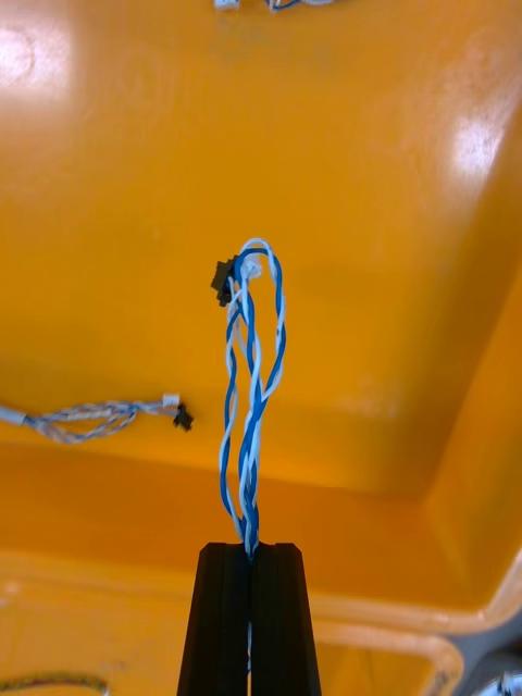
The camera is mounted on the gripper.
[request] How far away does the yellow bin located at (413, 219) sit from the point where this was shot?
[a] 72.5 cm
[b] 18.6 cm
[c] 36.7 cm
[d] 9.4 cm
[reply] b
[request] camera to pixel (101, 512) distance pls
[a] 10.2 cm
[b] 14.4 cm
[c] 29.1 cm
[d] 20.5 cm
[reply] d
[request] Looking at this photo, what's the depth of pixel (112, 537)?
[a] 19.4 cm
[b] 10.8 cm
[reply] a
[request] Depth to pixel (309, 238), please.
[a] 27.8 cm
[b] 8.8 cm
[c] 18.9 cm
[d] 12.9 cm
[reply] c
[request] Find the depth of pixel (420, 237).
[a] 11.6 cm
[b] 18.9 cm
[c] 30.7 cm
[reply] b
[request] What's the range from the camera to pixel (74, 274)?
[a] 5.2 cm
[b] 19.7 cm
[c] 10.1 cm
[reply] b
[request] Please determine how far apart the yellow bin located at (413, 219) and pixel (79, 232) are.
[a] 43.0 cm
[b] 25.1 cm
[c] 14.7 cm
[reply] c
